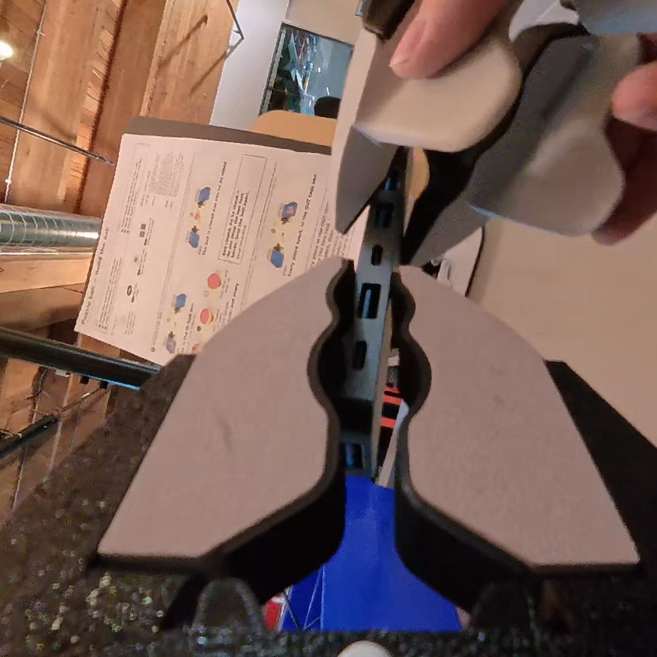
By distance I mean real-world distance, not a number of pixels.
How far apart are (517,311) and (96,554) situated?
0.39 meters

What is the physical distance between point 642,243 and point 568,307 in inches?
2.90

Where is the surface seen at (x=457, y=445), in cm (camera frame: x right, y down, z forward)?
(1.9, 1.7, 7.7)

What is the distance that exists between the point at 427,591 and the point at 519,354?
0.36 metres

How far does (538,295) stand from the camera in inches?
14.90

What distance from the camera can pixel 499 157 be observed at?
0.528ft

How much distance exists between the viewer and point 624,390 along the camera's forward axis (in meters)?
0.25

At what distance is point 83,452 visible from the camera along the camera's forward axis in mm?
79

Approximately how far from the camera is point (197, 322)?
652 millimetres

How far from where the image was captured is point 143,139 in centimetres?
72.8

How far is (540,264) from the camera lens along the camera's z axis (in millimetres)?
389

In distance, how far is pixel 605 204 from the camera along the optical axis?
0.14m

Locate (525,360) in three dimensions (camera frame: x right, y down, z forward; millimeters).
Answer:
(35, 6, 91)

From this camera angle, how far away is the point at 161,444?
8.0 centimetres

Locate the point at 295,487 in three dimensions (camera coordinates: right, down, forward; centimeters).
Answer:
(-0.4, 2.1, 7.2)
